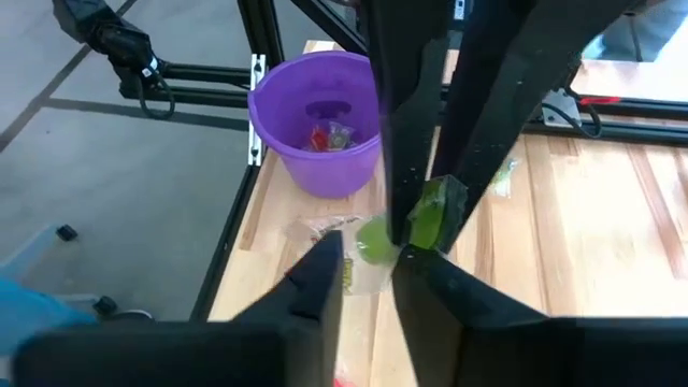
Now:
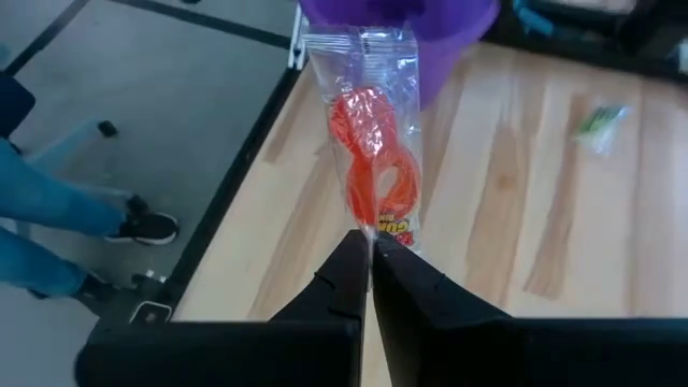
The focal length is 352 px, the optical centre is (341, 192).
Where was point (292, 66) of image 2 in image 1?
[252, 163]
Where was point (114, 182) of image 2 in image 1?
[79, 286]
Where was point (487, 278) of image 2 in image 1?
hidden
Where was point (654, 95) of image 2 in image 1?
[533, 145]
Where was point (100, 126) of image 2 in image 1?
[58, 231]
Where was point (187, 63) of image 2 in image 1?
[144, 157]
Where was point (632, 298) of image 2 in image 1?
[548, 307]
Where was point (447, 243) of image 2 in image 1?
hidden
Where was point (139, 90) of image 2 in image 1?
[97, 189]
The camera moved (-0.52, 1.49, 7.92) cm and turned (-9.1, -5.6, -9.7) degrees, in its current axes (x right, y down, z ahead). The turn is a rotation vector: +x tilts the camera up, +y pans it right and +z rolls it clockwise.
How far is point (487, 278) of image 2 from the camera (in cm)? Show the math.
Match in image 1: hidden, so can't triangulate
Depth by eye ≈ 31.0 cm
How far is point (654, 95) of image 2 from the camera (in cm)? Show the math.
Match in image 1: (533, 145)
Lens distortion: small
Without the rotation = (533, 145) rotated by (9.1, 5.6, 9.7) degrees = (597, 122)
Disparity in x = 597 - 654 = -57 px
Pixels from centre = 597 - 341 = 256 px
Depth = (focal length · move right - pixels from centre · move ahead) / disparity = (352 · (-0.52) - 256 · 7.92) / (-57) = (-183.04 - 2027.52) / (-57) = -2210.56 / (-57) = 38.8 cm
